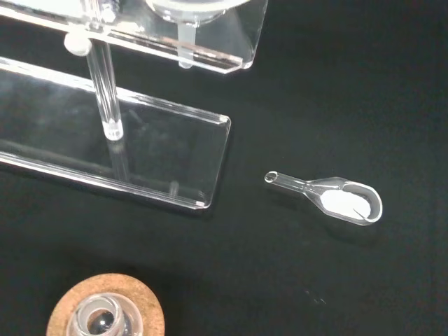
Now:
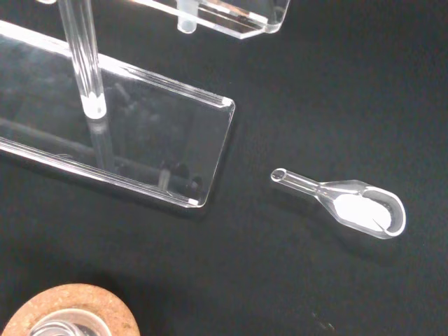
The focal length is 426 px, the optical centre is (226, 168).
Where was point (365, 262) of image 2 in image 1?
[349, 246]
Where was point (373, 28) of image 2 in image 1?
[346, 46]
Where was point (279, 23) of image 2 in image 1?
[251, 61]
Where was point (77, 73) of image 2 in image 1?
[99, 104]
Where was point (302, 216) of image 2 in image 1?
[293, 210]
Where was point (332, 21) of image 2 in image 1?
[310, 43]
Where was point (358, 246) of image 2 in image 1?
[343, 233]
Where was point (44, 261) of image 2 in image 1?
[80, 259]
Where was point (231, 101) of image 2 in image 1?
[227, 118]
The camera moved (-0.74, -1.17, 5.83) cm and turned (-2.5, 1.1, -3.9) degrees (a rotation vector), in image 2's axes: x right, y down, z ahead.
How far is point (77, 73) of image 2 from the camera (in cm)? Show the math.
Match in image 1: (99, 104)
Lens distortion: small
Corrected for the turn = (99, 104) rotated by (2.5, -1.1, 3.9) degrees = (94, 76)
Parallax in x = 94 - 77 = 17 px
Pixels from centre = 94 - 226 = -132 px
Depth = (focal length * move right - pixels from centre * move ahead) / parallax = (426 * (-0.74) - (-132) * 5.83) / 17 = (-315.24 - (-769.56)) / 17 = 454.32 / 17 = 26.7 cm
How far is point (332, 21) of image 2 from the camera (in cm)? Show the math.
Match in image 1: (310, 43)
Lens distortion: small
Corrected for the turn = (310, 43) rotated by (2.5, -1.1, 3.9) degrees = (312, 29)
Parallax in x = 312 - 332 = -20 px
Pixels from centre = 312 - 226 = 86 px
Depth = (focal length * move right - pixels from centre * move ahead) / parallax = (426 * (-0.74) - 86 * 5.83) / (-20) = (-315.24 - 501.38) / (-20) = -816.62 / (-20) = 40.8 cm
